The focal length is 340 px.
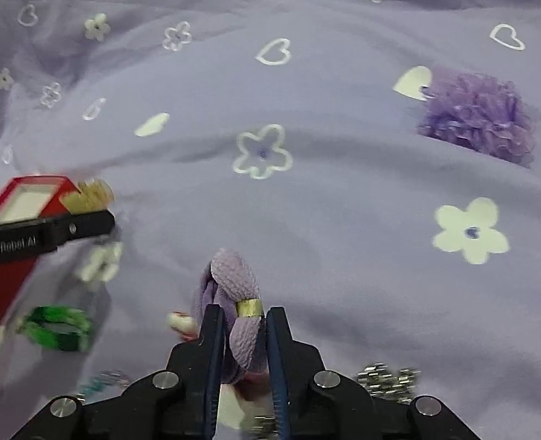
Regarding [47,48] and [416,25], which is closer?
[416,25]

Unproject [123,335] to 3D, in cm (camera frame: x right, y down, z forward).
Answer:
(-8.8, 7.1, 18.3)

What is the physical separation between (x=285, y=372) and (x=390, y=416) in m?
0.03

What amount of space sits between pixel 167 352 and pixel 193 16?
38.0cm

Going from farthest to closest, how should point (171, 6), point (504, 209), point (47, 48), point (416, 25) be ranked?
point (47, 48) → point (171, 6) → point (416, 25) → point (504, 209)

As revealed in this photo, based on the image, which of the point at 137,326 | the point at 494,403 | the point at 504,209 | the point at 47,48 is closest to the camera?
the point at 494,403

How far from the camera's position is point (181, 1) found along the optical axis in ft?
1.17

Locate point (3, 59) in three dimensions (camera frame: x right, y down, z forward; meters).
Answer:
(-0.462, -0.292, 0.404)

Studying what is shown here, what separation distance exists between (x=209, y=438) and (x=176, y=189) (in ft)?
0.67

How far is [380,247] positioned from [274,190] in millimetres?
78

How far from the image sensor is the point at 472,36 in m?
0.24

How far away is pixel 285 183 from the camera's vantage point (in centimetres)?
21.3

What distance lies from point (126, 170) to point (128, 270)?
0.11m

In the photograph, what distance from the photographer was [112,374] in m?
0.17

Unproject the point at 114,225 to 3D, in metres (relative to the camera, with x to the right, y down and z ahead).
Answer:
(-0.113, 0.004, 0.225)

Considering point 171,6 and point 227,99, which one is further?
point 171,6

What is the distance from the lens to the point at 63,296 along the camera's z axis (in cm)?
22.3

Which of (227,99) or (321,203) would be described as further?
(227,99)

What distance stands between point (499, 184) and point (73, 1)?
555 mm

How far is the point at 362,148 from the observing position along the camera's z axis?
0.652 feet

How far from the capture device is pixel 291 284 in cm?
17.1

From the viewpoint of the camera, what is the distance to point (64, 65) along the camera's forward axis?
410 mm

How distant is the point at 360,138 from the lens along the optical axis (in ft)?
0.66
